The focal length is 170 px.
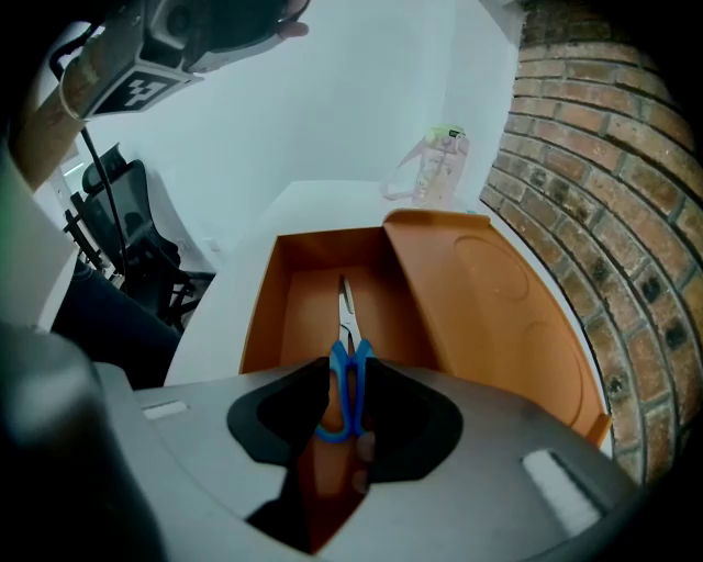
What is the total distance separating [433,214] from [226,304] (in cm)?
25.1

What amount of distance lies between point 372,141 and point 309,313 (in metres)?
0.506

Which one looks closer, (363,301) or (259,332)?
(259,332)

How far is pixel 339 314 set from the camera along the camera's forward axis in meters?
0.160

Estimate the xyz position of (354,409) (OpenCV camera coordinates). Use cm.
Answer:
(0.3, 10.0, 10.5)

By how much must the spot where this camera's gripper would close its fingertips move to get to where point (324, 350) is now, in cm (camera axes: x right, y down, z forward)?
(-1.6, 1.2, 3.2)

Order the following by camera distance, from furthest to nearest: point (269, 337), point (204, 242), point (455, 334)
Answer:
point (204, 242), point (269, 337), point (455, 334)

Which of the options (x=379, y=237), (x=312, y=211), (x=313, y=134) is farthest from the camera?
(x=313, y=134)

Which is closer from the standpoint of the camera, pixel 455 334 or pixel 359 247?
pixel 455 334

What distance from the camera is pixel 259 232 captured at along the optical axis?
26.3cm

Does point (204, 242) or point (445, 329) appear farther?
point (204, 242)

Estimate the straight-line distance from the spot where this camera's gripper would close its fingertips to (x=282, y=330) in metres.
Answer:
0.072

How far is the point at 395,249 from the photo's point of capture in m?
0.135

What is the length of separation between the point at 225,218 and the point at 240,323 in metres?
0.736

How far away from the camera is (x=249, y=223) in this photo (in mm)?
638

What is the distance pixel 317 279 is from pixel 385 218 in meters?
0.100

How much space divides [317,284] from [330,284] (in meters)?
0.014

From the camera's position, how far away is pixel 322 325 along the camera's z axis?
0.154 m

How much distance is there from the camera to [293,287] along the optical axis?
18.4 centimetres

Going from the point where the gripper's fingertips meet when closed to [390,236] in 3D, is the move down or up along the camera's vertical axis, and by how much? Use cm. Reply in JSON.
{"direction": "up", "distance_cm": 9.1}

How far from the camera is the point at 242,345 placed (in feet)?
0.451

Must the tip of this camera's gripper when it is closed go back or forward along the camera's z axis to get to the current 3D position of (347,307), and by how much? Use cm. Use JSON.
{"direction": "forward", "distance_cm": 5.9}

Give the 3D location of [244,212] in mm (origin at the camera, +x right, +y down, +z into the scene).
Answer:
(-449, -275, 600)

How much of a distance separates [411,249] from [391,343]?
8.5 cm

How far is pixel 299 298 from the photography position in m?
0.175

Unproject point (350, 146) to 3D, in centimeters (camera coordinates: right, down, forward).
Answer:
(0.0, -38.7, 41.3)

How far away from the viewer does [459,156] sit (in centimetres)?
22.8
